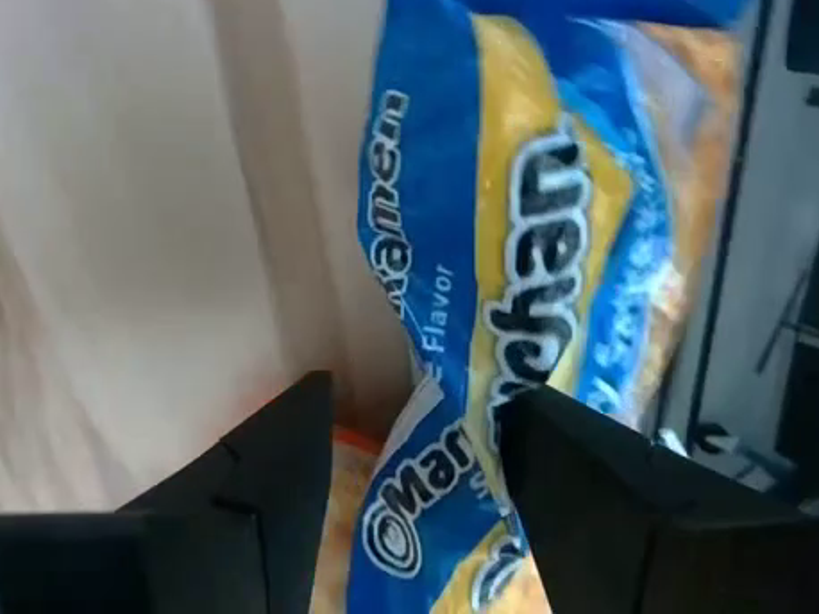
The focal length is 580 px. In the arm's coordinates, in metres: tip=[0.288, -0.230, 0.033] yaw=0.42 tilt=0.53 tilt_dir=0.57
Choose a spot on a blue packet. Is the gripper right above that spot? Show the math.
Blue packet: pixel (537, 238)
Going straight down, the gripper lands at: (416, 398)
Offset right in the image ~ 0.007 m
Offset up in the image ~ 0.033 m
Image right, in the arm's axes = (cos(yaw), sin(yaw)) = (cos(0.42), sin(0.42)) = (0.913, 0.408)
Image up, in the arm's axes = (-sin(yaw), cos(yaw)) = (-0.408, 0.913)
Move = offset right * image right + offset up * image up = 0.007 * (0.913, 0.408) + 0.033 * (-0.408, 0.913) = (-0.007, 0.033) m
Goal = tip + move = (0.288, -0.230) + (-0.007, 0.033) = (0.281, -0.197) m
Distance to move = sqrt((-0.007)**2 + 0.033**2) = 0.034 m
Lined up (within 0.02 m)? 0.034 >= 0.02, so no
